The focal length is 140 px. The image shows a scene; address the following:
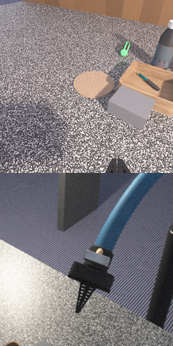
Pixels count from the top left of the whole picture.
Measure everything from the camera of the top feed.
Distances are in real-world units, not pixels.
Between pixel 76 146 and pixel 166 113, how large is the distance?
173 mm

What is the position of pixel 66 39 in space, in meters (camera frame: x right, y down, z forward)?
(-0.067, -0.166, 0.505)

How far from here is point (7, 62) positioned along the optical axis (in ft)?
1.27

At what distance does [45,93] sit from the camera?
0.30 meters

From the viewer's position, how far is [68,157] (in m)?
0.20

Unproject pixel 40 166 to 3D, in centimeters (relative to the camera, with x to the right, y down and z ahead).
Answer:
(-5.9, 10.5, 19.5)

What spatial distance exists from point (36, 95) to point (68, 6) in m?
0.72

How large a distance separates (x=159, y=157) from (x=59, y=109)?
0.603 ft

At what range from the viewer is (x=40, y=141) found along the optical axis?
0.22 meters

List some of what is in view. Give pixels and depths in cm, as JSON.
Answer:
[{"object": "screwdriver", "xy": [125, 48], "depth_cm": 40.9}, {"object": "plug", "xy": [150, 82], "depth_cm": 30.3}, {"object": "block", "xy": [130, 106], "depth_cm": 22.5}, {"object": "bottle", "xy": [167, 45], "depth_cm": 30.3}, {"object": "coaster", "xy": [93, 84], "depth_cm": 31.2}, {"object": "tray", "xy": [162, 79], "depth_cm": 31.9}]

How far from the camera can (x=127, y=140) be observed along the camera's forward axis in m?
0.21

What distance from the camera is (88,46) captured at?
465mm

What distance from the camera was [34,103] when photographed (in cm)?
28.0

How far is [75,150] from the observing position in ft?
0.68

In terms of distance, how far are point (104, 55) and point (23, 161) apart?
322 millimetres
